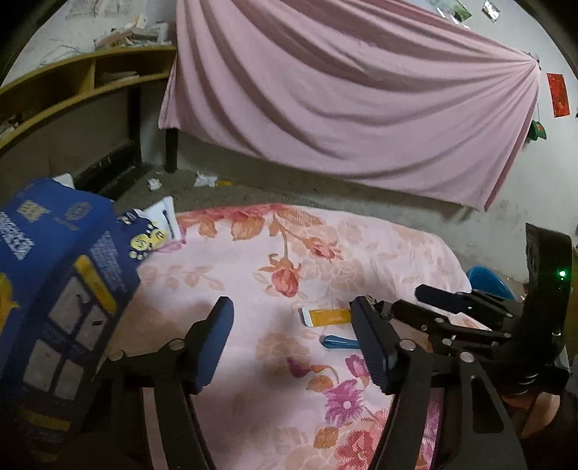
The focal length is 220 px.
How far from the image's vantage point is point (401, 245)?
0.269m

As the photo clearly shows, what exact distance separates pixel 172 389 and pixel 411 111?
1.082 m

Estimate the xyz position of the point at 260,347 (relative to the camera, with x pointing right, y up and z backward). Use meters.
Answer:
(-0.018, -0.066, -0.129)

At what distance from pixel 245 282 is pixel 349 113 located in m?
0.889

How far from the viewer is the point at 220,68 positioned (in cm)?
65.2

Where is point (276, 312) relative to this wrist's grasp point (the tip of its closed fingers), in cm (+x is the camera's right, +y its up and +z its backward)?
(-1.0, -1.5, -2.6)

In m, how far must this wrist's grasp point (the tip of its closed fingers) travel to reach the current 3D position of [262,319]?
0.031

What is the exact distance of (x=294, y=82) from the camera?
0.720 meters

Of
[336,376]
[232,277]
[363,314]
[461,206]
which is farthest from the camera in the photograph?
[461,206]

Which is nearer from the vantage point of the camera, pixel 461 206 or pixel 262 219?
pixel 262 219

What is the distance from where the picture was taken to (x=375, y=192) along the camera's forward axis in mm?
1093

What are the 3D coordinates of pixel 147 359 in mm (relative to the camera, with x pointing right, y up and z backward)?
(-54, -44, -63)

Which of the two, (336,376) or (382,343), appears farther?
(336,376)

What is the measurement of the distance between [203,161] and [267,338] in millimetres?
1160

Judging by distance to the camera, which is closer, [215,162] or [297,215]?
[297,215]

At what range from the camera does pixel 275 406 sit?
10.3 centimetres

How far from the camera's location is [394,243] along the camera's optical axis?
267 mm

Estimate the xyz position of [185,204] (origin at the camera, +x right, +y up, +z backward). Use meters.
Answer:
(-0.482, 0.180, -0.929)

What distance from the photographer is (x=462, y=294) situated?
16.1 cm

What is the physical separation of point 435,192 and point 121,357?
1.229m

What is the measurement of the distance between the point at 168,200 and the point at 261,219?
0.323ft

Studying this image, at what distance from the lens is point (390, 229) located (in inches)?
11.14

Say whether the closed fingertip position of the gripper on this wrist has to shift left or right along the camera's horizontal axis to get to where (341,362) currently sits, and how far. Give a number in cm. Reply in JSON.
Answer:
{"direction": "right", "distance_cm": 3.6}

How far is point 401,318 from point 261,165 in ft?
3.437

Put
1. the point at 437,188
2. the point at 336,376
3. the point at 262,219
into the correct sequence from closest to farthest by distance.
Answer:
the point at 336,376 → the point at 262,219 → the point at 437,188

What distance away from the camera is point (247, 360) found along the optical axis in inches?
4.71

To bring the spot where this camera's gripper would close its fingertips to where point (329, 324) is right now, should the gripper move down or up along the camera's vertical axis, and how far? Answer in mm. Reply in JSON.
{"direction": "down", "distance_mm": 28}
